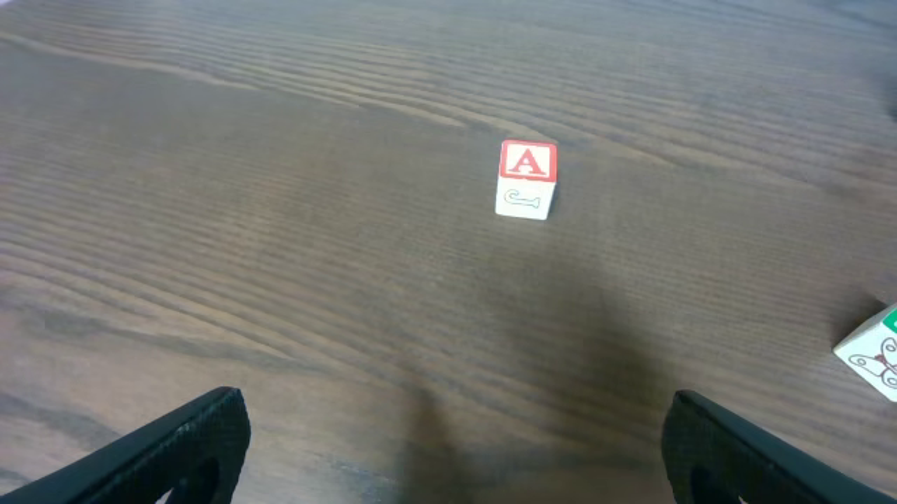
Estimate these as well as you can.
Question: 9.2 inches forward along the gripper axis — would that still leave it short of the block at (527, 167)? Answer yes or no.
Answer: no

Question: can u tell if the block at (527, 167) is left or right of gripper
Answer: right

